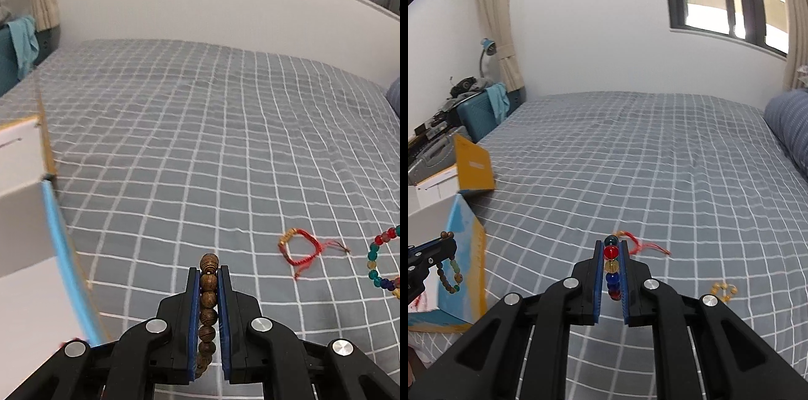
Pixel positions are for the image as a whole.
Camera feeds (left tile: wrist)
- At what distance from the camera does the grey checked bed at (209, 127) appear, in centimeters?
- I'd say 57.2 centimeters.
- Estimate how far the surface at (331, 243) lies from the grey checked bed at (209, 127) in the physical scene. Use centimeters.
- My estimate is 36.3 centimeters.
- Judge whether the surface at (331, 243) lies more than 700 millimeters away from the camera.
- No.
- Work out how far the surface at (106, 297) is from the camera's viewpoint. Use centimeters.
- It's 26.7 centimeters away.
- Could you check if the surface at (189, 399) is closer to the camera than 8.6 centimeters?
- No.
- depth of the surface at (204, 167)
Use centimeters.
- About 45.9 centimeters from the camera.
